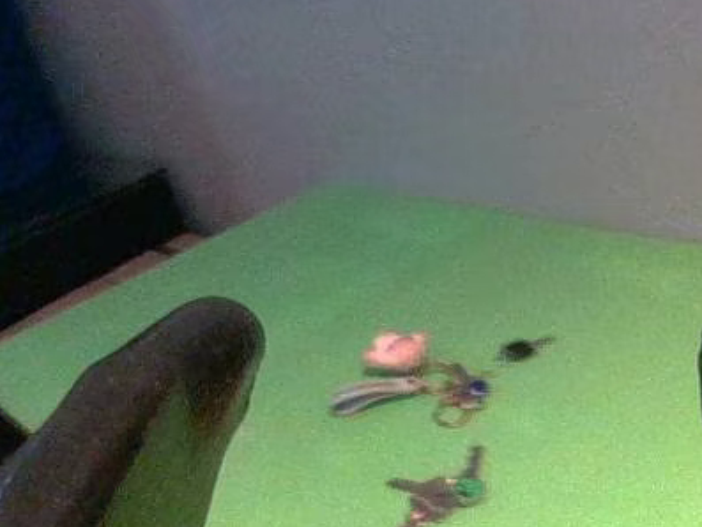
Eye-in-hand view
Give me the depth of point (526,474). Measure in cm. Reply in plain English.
The distance between the lens and point (526,474) is 39.4 centimetres.
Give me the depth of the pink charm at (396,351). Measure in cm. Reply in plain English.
The distance between the lens and the pink charm at (396,351) is 49.3 centimetres.
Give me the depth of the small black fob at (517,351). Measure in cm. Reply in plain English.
The distance between the lens and the small black fob at (517,351) is 49.2 centimetres.
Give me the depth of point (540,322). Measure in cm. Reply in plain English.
The distance between the lens and point (540,322) is 52.1 centimetres.
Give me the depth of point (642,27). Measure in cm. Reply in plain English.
The distance between the lens and point (642,27) is 52.3 centimetres.
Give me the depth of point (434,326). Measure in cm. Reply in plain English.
The distance between the lens and point (434,326) is 54.5 centimetres.
